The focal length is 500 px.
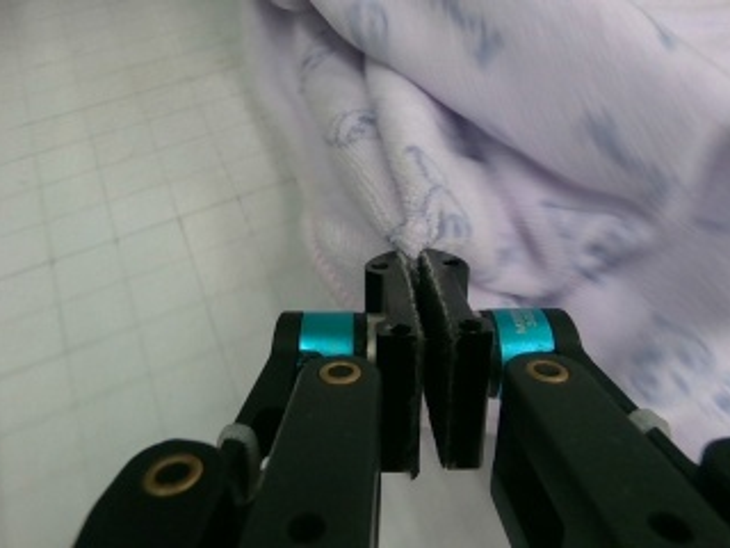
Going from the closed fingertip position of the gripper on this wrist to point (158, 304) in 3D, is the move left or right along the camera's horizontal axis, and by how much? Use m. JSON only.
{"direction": "left", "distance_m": 0.078}

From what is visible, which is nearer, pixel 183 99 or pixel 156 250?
pixel 156 250

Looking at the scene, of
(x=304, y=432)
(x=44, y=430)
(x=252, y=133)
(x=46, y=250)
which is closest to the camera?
(x=304, y=432)

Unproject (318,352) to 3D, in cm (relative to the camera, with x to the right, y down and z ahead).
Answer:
(-0.8, 1.4, 8.6)

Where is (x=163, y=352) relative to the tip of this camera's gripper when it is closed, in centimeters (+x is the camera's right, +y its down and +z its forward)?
(-7.3, 1.7, 4.8)

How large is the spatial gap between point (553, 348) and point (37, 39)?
11.22 inches

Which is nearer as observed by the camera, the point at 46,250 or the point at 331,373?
the point at 331,373

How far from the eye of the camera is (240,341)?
16.2cm

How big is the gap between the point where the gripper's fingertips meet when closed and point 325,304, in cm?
6.1

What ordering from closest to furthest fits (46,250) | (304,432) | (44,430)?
(304,432) → (44,430) → (46,250)

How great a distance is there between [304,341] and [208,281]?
0.10 meters

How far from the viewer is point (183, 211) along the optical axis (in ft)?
0.62

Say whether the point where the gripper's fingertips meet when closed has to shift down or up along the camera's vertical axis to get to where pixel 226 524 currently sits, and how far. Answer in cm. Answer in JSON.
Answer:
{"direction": "down", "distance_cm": 1.9}

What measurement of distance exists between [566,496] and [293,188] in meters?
0.16

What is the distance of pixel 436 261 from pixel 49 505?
12.8 centimetres

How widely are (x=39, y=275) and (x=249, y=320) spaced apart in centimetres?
8.0

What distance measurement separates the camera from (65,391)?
15.3 centimetres

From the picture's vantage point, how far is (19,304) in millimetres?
168

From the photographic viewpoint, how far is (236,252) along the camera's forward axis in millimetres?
180

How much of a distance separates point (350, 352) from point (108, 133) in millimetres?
180

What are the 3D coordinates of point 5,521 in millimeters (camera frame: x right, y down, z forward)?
(-100, 69, 135)

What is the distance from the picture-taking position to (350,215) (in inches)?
5.76

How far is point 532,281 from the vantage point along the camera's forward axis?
0.14 meters

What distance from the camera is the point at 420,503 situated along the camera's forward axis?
0.14 m

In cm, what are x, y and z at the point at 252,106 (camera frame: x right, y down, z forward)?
(-5.0, -7.5, 22.0)

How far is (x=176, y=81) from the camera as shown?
22.8 centimetres

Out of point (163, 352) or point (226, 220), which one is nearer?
point (163, 352)
